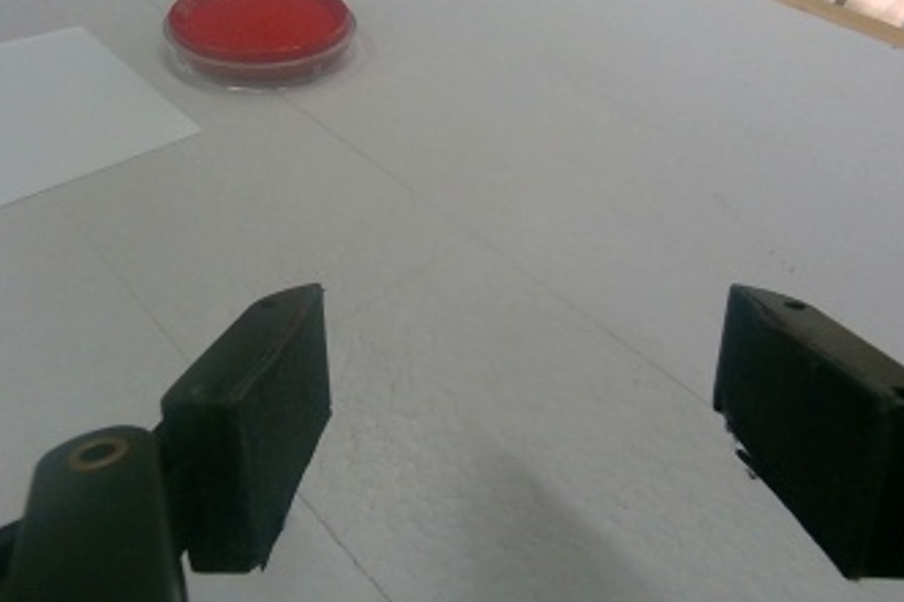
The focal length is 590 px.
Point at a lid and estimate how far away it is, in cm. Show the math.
Location: (249, 20)
Endpoints: (167, 20), (352, 20)
Span in pixels = 352 - 167 = 185 px
Physical span ≈ 7.6 cm
Depth = focal length · physical span / span in pixels = 590 · 7.6 / 185 = 24.2 cm
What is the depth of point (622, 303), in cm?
18.0
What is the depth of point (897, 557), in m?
0.07
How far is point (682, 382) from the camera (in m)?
0.16
